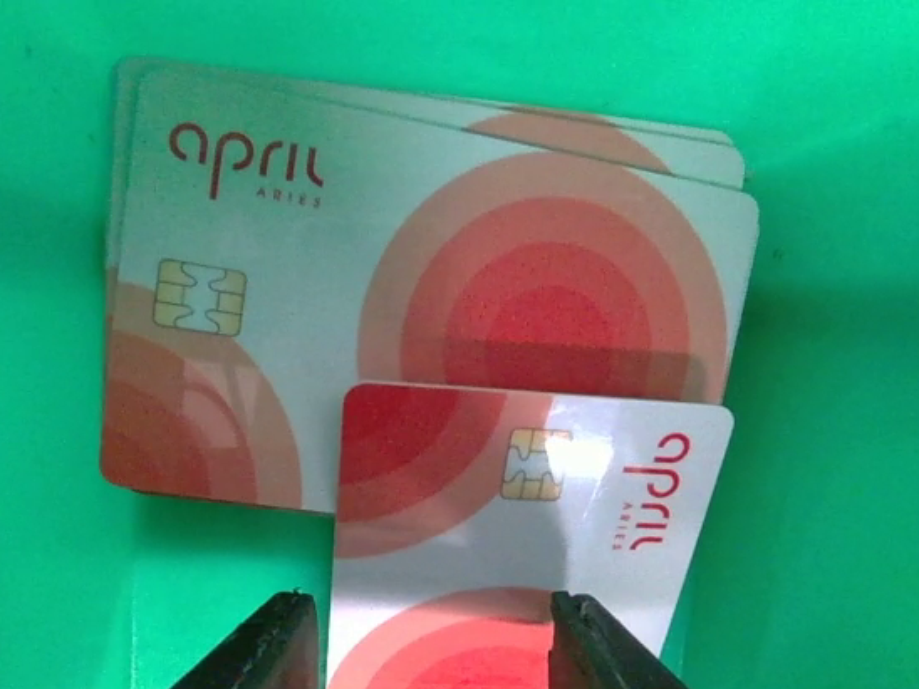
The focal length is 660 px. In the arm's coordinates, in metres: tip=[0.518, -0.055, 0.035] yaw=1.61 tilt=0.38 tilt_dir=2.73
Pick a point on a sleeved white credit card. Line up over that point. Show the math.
Sleeved white credit card: at (317, 247)
Going straight down, the gripper lands at: (430, 622)
Gap right in the image ≈ -0.016 m
Gap up in the image ≈ 0.055 m
Image right, in the arm's axes = (cos(yaw), sin(yaw)) = (cos(1.61), sin(1.61)) = (-0.039, 0.999)
Image up, in the arm's axes = (-sin(yaw), cos(yaw)) = (-0.999, -0.039)
Move = gap right × image right + gap up × image up = -0.016 × (-0.039, 0.999) + 0.055 × (-0.999, -0.039) = (-0.054, -0.018) m
Goal = tip + move = (0.518, -0.055) + (-0.054, -0.018) = (0.464, -0.073) m
Distance to move = √((-0.054)² + (-0.018)²) = 0.057 m
Lined up before moving (within 0.02 m)? 0.057 ≥ 0.02, so no
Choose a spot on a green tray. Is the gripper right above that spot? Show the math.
Green tray: at (820, 632)
Going straight down, the gripper lands at: (430, 622)
Gap right in the image ≈ 0.059 m
Gap up in the image ≈ -0.002 m
Image right, in the arm's axes = (cos(yaw), sin(yaw)) = (cos(1.61), sin(1.61)) = (-0.039, 0.999)
Image up, in the arm's axes = (-sin(yaw), cos(yaw)) = (-0.999, -0.039)
Move = gap right × image right + gap up × image up = 0.059 × (-0.039, 0.999) + (-0.002) × (-0.999, -0.039) = (0.000, 0.059) m
Goal = tip + move = (0.518, -0.055) + (0.000, 0.059) = (0.518, 0.004) m
Distance to move = √(0.000² + 0.059²) = 0.059 m
Lined up (within 0.02 m)? 0.059 ≥ 0.02, so no
